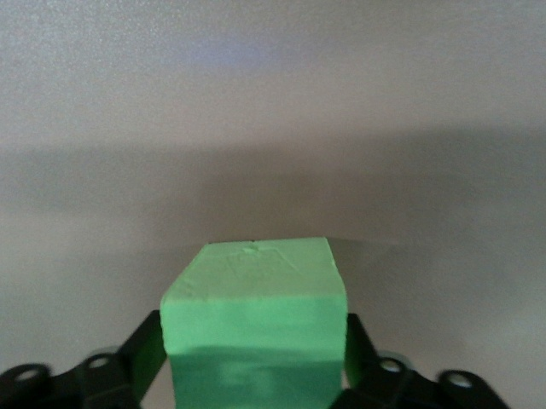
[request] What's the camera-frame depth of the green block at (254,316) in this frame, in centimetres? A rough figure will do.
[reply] Measured from the camera, the green block at (254,316) is 10 cm away.
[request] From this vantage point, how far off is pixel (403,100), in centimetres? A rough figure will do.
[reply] Relative to the camera, pixel (403,100) sits at a depth of 13 cm.
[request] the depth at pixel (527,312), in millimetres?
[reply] The z-distance from the camera to pixel (527,312) is 170 mm.
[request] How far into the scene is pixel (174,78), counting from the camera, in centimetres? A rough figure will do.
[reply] The z-distance from the camera to pixel (174,78) is 13 cm.
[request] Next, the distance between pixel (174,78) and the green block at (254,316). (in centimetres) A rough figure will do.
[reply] The distance of pixel (174,78) from the green block at (254,316) is about 10 cm.
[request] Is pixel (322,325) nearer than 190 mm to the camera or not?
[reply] Yes.
